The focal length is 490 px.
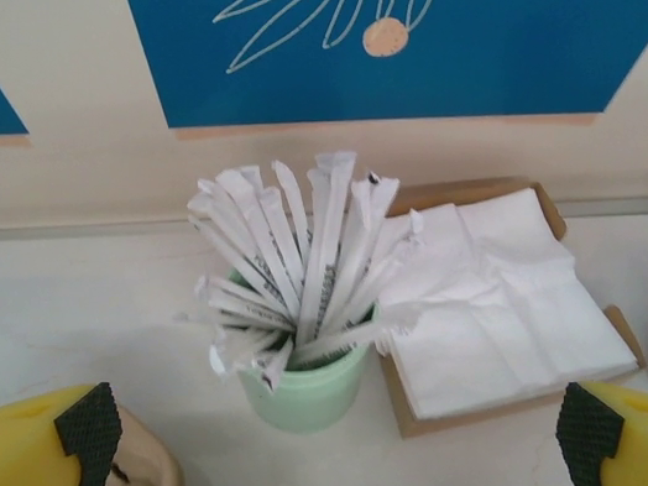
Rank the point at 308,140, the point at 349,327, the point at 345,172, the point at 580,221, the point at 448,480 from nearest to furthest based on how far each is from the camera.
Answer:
the point at 345,172
the point at 349,327
the point at 448,480
the point at 308,140
the point at 580,221

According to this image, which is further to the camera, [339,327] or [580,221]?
[580,221]

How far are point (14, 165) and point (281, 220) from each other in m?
0.31

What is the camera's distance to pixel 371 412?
434 millimetres

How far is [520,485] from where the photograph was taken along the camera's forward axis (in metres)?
0.41

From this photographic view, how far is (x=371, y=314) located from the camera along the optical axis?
12.78 inches

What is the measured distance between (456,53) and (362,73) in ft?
0.26

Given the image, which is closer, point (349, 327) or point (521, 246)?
point (349, 327)

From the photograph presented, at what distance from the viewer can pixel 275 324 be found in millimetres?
352

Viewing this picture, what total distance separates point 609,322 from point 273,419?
30.9 cm

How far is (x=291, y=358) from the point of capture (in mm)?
364

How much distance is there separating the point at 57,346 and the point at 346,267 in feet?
1.01

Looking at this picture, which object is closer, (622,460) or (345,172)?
(622,460)

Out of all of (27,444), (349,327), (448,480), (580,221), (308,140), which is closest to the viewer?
(27,444)

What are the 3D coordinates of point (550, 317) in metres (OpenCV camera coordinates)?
(0.207, 0.068, 0.443)

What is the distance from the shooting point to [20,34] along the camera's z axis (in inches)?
13.83

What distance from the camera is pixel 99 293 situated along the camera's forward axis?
491 millimetres

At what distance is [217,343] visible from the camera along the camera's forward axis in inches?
9.71

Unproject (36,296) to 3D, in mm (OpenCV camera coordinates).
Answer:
(-288, 53, 487)

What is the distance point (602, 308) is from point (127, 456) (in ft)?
1.49

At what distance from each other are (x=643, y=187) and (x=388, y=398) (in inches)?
16.20

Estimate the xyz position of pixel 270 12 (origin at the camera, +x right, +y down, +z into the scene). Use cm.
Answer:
(-4.0, -17.0, 35.3)

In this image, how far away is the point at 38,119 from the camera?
1.378 ft
